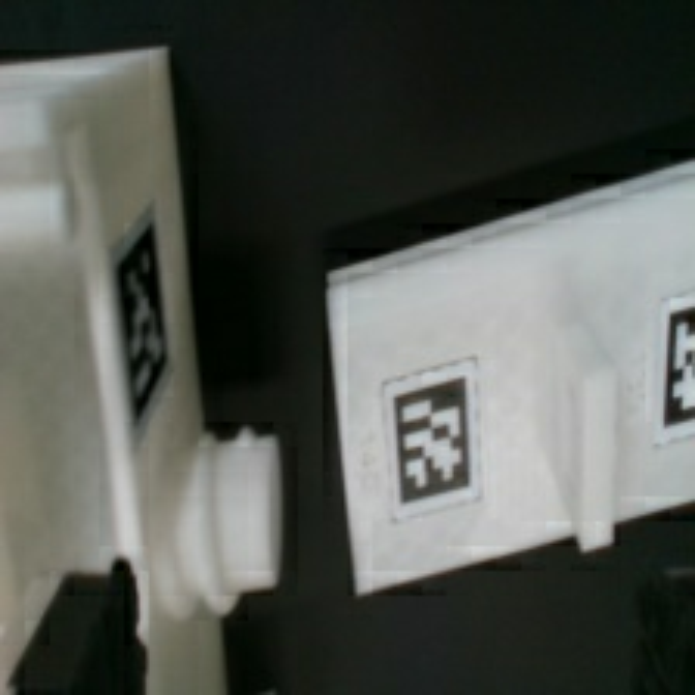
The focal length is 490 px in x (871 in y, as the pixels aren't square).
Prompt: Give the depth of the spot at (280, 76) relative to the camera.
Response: 12.3 cm

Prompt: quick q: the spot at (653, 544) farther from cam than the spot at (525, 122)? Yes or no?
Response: Yes

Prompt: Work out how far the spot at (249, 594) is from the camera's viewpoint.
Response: 15.6 cm

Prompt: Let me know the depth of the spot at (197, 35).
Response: 12.0 cm

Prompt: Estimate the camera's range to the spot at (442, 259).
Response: 13.0 cm

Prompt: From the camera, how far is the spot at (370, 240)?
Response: 13.3 cm

